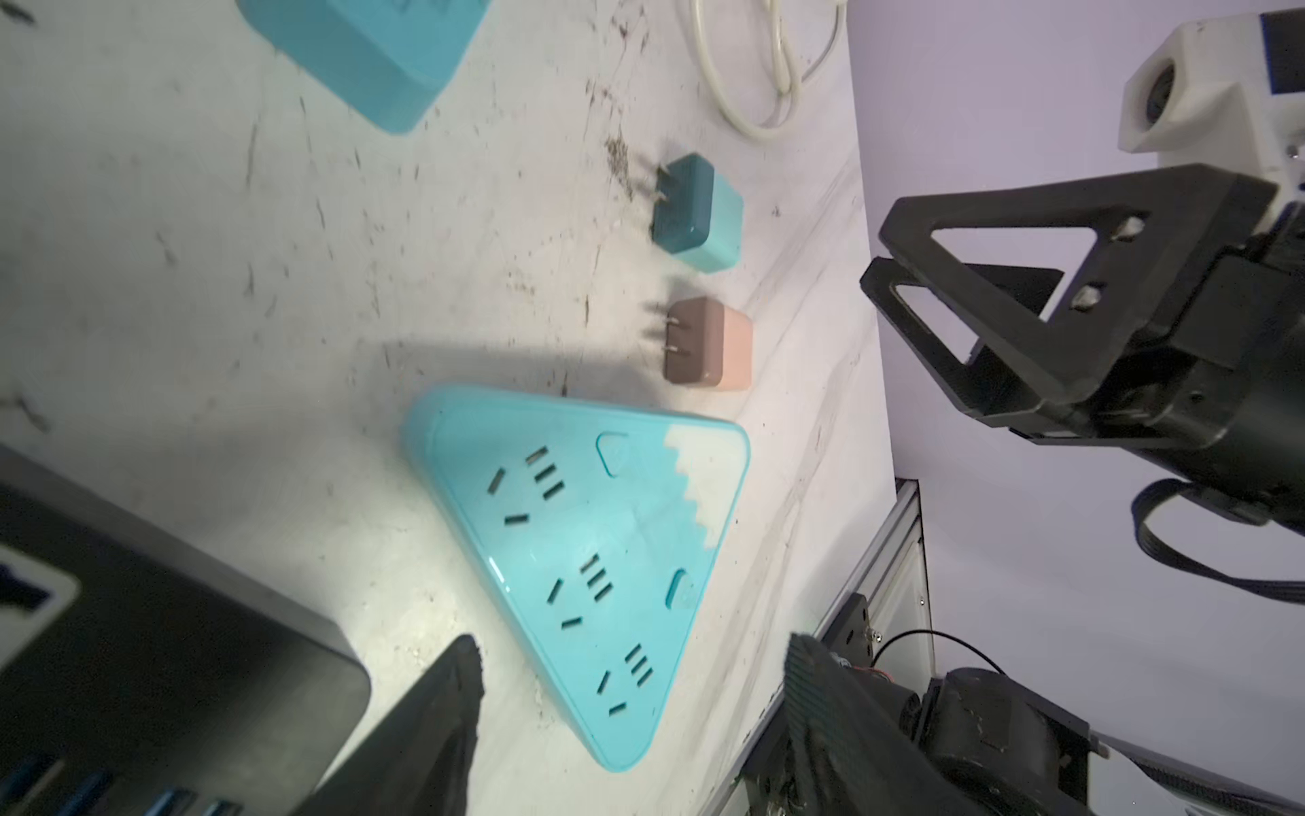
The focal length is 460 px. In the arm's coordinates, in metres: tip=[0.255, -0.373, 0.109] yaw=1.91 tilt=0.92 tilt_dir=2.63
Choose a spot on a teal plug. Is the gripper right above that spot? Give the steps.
Teal plug: at (700, 205)
Spot straight below the gripper: (446, 574)
Gap right in the picture ≈ 0.104 m
Gap up in the picture ≈ 0.151 m
Picture right, in the arm's axes = (cos(yaw), sin(yaw)) = (cos(1.91), sin(1.91)) = (-0.333, 0.943)
Picture up, in the arm's axes = (-sin(yaw), cos(yaw)) = (-0.943, -0.333)
Move = gap right · picture right + gap up · picture up = 0.104 · (-0.333, 0.943) + 0.151 · (-0.943, -0.333) = (-0.177, 0.048) m
Target = tip + move = (0.255, -0.373) + (-0.177, 0.048) = (0.078, -0.325) m
Length of the move = √((-0.177)² + 0.048²) = 0.183 m
Lined up (within 0.02 m)? 0.183 ≥ 0.02, so no
